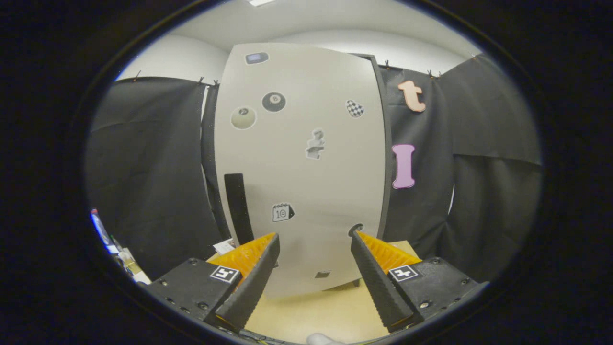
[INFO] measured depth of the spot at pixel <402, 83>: 30.4 inches.
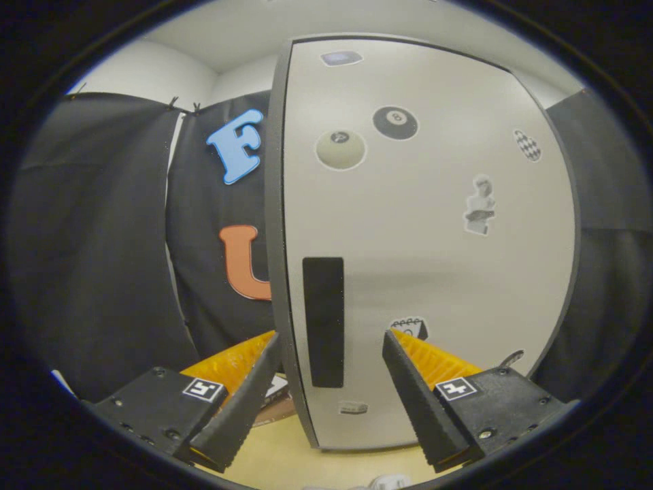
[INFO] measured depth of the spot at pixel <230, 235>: 31.7 inches.
